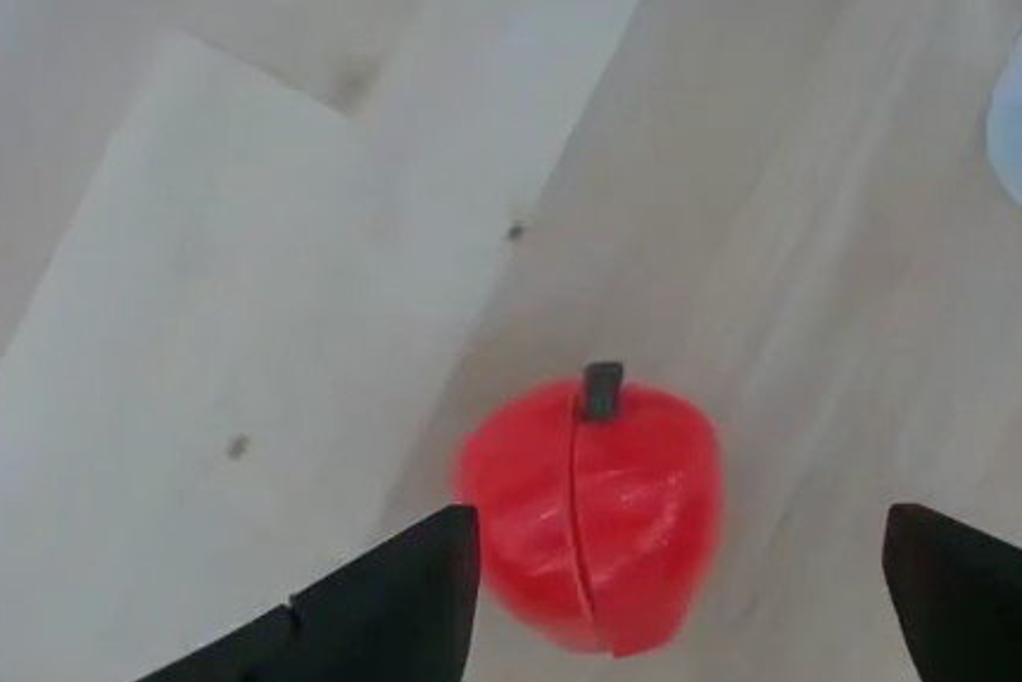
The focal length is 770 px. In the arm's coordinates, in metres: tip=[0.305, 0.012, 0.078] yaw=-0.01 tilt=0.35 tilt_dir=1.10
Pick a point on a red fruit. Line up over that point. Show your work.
Red fruit: pixel (590, 462)
Where the gripper would land: (641, 503)
Gap right in the picture ≈ -0.010 m
Gap up in the picture ≈ 0.008 m
Picture right, in the arm's axes = (cos(yaw), sin(yaw)) = (cos(-0.01), sin(-0.01)) = (1.000, -0.010)
Picture up, in the arm's axes = (-sin(yaw), cos(yaw)) = (0.010, 1.000)
Move = gap right × picture right + gap up × picture up = -0.010 × (1.000, -0.010) + 0.008 × (0.010, 1.000) = (-0.010, 0.008) m
New position = tip + move = (0.305, 0.012) + (-0.010, 0.008) = (0.295, 0.020) m
Length of the move = √((-0.010)² + 0.008²) = 0.013 m
Already lined up (within 0.02 m)? 0.013 < 0.02, so yes
